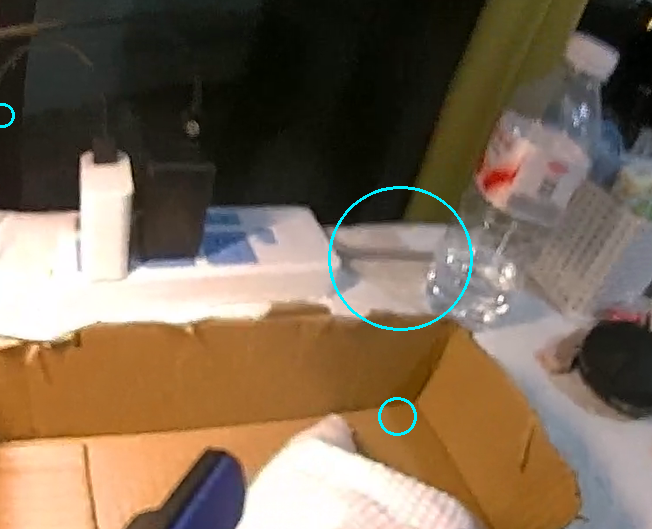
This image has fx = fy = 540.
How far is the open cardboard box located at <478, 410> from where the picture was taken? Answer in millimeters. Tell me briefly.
The open cardboard box located at <478, 410> sits about 272 millimetres away.
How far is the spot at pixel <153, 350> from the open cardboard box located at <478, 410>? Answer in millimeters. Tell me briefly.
Close to 169 millimetres.
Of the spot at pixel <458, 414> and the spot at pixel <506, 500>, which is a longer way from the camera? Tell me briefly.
The spot at pixel <458, 414>, it's more distant.
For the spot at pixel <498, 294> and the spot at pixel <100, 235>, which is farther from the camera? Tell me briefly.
The spot at pixel <498, 294> is the more distant one.
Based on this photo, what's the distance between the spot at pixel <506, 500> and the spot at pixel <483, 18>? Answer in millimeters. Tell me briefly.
Roughly 823 millimetres.
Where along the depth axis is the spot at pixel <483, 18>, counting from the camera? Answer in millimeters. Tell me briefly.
Close to 835 millimetres.
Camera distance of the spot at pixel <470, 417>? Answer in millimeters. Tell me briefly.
The camera is 277 millimetres from the spot at pixel <470, 417>.
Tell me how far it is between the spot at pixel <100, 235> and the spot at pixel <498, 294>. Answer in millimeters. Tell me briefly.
About 275 millimetres apart.
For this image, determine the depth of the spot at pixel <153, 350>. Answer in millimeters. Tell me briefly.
About 224 millimetres from the camera.
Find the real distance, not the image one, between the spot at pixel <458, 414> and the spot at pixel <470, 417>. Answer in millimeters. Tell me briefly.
Estimated: 9 millimetres.
